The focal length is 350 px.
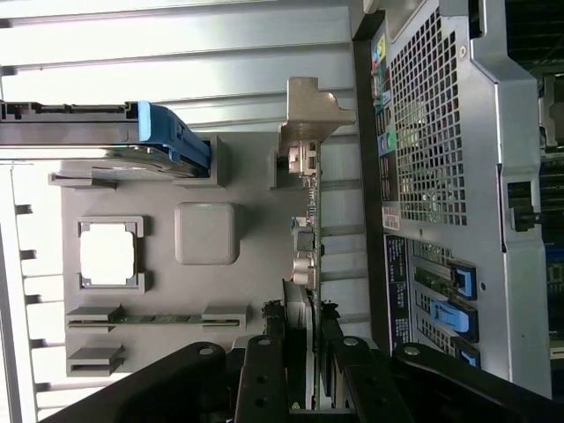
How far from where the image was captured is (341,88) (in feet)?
0.986

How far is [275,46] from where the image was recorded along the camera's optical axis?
0.299 meters

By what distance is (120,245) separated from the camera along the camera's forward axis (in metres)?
0.282

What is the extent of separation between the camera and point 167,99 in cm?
30.1

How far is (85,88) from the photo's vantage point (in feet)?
0.986

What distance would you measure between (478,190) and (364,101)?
0.157 metres

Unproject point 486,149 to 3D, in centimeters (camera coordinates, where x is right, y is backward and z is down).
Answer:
(8.6, -14.3, -2.8)

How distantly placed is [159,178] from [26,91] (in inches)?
5.95

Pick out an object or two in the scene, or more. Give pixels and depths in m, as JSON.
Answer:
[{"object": "CPU", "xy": [108, 255], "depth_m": 0.282}, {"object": "gpu", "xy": [305, 233], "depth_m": 0.158}, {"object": "case wall", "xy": [441, 132], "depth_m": 0.181}, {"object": "tray", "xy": [251, 265], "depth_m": 0.301}, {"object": "green RAM stick", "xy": [153, 319], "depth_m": 0.286}]

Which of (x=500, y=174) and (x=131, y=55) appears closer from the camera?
(x=500, y=174)

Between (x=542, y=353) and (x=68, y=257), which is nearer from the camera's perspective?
(x=542, y=353)

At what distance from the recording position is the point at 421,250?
0.266 meters

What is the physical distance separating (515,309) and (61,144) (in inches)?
7.91

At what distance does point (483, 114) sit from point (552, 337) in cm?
25.3

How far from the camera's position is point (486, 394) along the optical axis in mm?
81

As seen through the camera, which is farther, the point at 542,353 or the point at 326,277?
the point at 326,277

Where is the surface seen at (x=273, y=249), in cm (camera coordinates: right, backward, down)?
(-0.6, -30.1, 2.9)

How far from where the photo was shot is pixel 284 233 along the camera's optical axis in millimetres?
300
